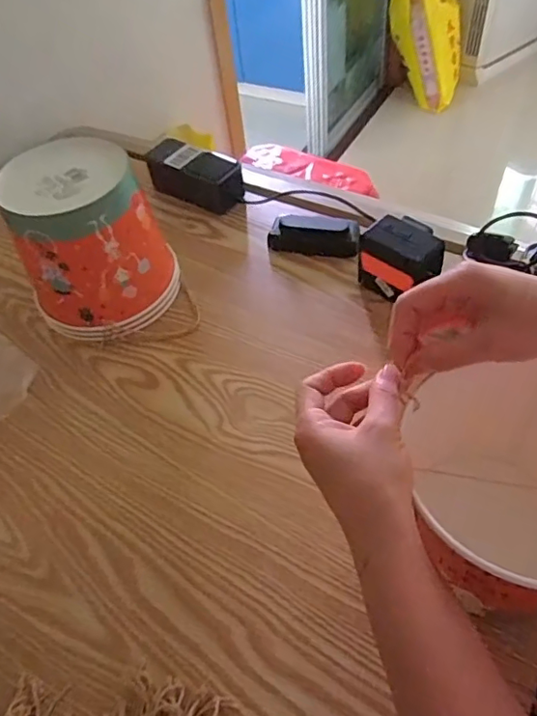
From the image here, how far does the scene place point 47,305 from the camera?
1.881 feet

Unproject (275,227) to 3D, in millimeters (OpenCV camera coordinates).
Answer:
(9, -154, 652)

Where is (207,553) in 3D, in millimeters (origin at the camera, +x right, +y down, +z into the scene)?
(-50, 159, 437)

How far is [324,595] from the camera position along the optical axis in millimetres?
408

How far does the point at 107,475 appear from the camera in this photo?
0.487 metres

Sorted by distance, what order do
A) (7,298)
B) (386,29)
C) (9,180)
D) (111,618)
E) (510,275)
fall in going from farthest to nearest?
(386,29), (7,298), (9,180), (111,618), (510,275)

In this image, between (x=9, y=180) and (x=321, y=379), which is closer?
(x=321, y=379)

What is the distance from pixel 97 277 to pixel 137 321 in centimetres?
6.6

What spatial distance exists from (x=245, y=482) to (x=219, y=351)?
15.4 cm

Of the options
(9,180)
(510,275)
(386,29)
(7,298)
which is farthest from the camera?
(386,29)

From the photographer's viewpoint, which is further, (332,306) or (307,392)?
(332,306)

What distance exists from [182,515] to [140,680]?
126 mm

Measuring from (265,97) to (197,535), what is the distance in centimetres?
231.8

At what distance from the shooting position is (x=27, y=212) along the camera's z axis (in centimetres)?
49.8

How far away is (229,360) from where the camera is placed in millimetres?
563

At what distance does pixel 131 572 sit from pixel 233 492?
104 millimetres

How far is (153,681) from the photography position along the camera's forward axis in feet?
1.228

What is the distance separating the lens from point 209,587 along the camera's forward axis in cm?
41.9

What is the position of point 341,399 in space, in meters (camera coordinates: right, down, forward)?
(0.049, 0.029, 0.367)

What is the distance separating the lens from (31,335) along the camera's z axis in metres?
0.596

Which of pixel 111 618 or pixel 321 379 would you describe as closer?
pixel 321 379

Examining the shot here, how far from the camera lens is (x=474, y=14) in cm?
219.4

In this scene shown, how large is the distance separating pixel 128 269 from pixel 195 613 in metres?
0.329
